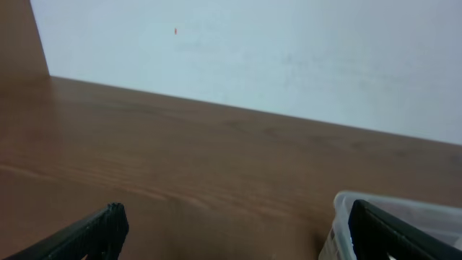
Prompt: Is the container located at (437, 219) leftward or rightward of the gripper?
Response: right

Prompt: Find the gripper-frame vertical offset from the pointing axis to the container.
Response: down by 4.9 inches

